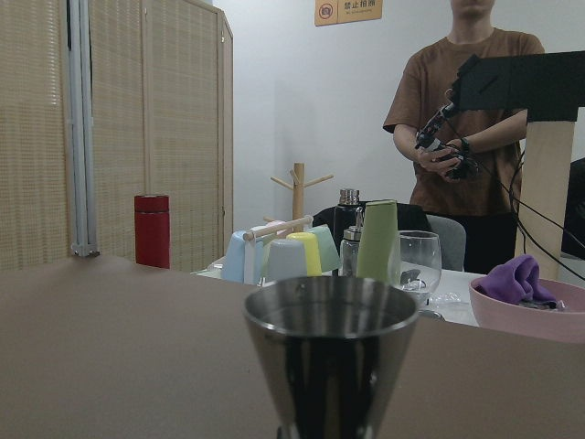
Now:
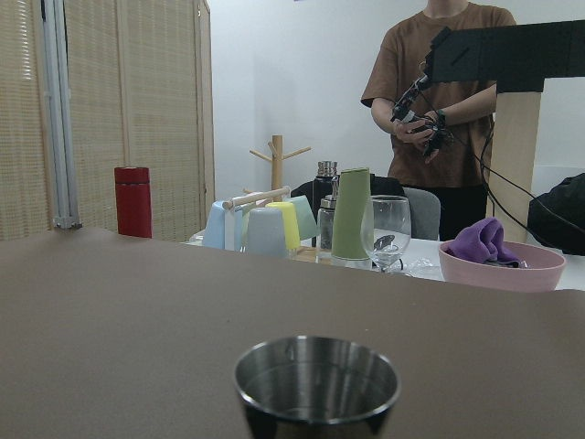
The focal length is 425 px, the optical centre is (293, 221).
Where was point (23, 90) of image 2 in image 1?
[48, 114]
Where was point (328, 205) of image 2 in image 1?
[352, 236]
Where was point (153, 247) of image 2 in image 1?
[171, 279]
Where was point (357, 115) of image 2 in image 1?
[379, 139]
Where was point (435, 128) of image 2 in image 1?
[461, 157]
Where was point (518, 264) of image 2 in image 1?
[555, 305]
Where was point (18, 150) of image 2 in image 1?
[41, 173]
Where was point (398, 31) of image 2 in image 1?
[422, 58]
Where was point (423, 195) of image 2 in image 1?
[448, 223]
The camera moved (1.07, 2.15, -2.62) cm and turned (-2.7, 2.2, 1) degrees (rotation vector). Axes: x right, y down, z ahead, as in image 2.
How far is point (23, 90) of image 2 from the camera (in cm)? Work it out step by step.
In image 1: (48, 114)
Lens distortion: small
Corrected for the turn = (48, 114) rotated by (2.7, -2.2, -1) degrees = (20, 94)
Disparity in y = 94 − 90 = 4 px, too small to triangulate
Depth by eye ≈ 118.0 cm
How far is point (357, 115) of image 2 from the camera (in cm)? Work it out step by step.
In image 1: (379, 139)
Lens distortion: small
Corrected for the turn = (379, 139) rotated by (2.7, -2.2, -1) degrees = (361, 117)
Disparity in x = 361 − 357 = 4 px, too small to triangulate
Depth by eye ≈ 251.0 cm
